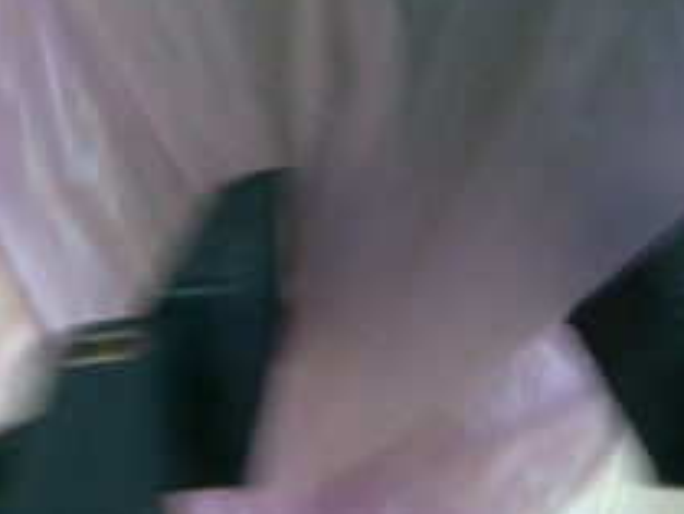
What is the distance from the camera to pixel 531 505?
17.2cm

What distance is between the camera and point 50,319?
0.18 meters

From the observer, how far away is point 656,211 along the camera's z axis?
0.09m

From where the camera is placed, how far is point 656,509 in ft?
0.58

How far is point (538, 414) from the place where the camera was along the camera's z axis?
0.18 m

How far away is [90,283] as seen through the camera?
184 mm

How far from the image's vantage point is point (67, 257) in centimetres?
18.7

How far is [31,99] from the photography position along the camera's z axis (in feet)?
0.67

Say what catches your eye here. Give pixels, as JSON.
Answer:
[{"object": "bag", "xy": [417, 73]}]
